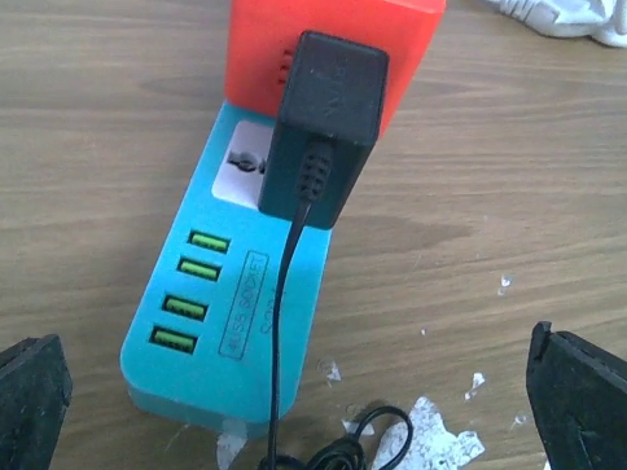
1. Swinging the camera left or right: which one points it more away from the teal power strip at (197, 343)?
right
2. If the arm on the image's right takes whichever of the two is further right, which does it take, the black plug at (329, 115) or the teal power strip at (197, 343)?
the black plug
